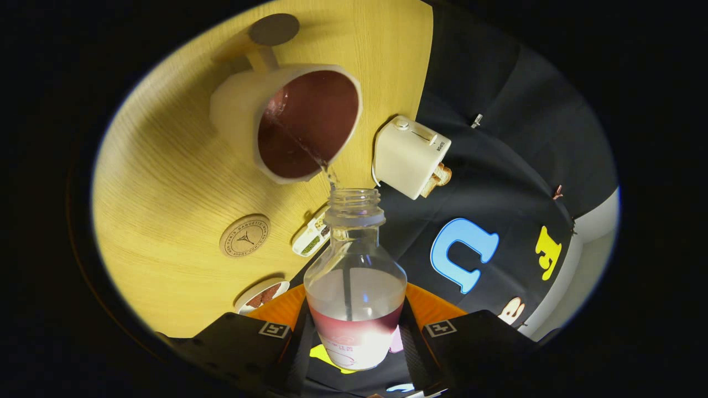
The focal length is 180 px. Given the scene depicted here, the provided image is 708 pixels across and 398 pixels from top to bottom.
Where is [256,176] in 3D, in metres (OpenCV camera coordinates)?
(-0.127, -0.043, 0.200)

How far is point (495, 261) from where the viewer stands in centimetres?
59.0

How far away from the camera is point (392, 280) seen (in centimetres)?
9.2

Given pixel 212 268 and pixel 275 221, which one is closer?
pixel 212 268

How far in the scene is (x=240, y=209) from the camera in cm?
20.3

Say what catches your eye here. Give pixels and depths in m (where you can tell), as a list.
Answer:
- clear plastic bottle (354, 276)
- round wooden coaster (244, 236): 0.229 m
- white cup (301, 121)
- thin stream (310, 152)
- white toaster (412, 155): 0.369 m
- grey disc (274, 29)

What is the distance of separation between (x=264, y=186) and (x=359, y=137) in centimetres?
22.6

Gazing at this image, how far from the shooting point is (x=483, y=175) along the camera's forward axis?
0.742 metres

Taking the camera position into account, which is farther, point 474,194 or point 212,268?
point 474,194

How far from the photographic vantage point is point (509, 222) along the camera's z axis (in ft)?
2.112

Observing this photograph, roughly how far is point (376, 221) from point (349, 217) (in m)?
0.014

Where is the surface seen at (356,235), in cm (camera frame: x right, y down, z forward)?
(-0.1, 1.8, 9.3)

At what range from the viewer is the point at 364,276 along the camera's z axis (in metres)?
0.089

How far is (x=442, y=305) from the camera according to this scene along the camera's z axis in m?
0.089

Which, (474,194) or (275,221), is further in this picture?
(474,194)

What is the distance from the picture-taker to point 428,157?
0.352 m

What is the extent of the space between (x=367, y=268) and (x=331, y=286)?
2.3 centimetres

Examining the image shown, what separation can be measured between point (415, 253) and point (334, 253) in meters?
0.620
